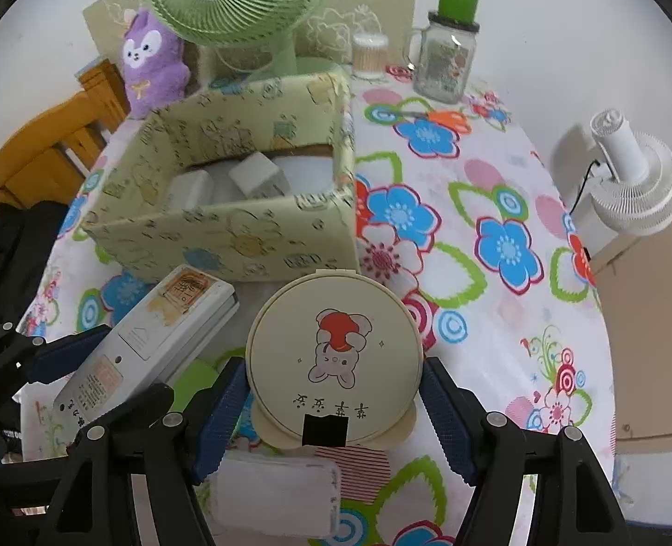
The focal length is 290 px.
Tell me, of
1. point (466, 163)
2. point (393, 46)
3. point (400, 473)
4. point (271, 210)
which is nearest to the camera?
point (271, 210)

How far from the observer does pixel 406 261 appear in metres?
0.235

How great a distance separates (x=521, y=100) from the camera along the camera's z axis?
0.441 metres

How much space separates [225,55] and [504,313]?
0.576m

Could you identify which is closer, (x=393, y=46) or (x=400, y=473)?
(x=400, y=473)

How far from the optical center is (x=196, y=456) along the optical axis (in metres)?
0.060

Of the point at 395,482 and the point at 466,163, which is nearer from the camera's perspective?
the point at 395,482

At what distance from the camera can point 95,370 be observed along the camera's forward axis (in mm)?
97

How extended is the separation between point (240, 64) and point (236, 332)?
1.590 ft

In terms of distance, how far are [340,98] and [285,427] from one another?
0.725ft

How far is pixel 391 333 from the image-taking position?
4.47 inches

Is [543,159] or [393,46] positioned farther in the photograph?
[543,159]

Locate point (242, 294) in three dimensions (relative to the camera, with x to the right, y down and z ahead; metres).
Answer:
(-0.077, 0.017, 0.225)

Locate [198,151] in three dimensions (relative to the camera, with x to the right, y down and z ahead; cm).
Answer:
(-14.5, -13.2, 26.0)

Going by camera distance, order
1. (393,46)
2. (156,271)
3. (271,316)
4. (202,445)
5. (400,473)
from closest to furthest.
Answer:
1. (202,445)
2. (271,316)
3. (400,473)
4. (156,271)
5. (393,46)

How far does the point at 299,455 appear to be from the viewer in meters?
0.170

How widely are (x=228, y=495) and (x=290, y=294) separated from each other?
143 mm

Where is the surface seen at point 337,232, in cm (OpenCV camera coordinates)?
(0.1, -2.3, 16.0)

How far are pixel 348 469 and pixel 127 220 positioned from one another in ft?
0.729

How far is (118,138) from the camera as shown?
365mm

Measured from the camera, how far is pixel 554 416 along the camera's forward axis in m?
0.168

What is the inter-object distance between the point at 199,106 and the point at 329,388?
264 millimetres

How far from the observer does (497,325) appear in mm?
207
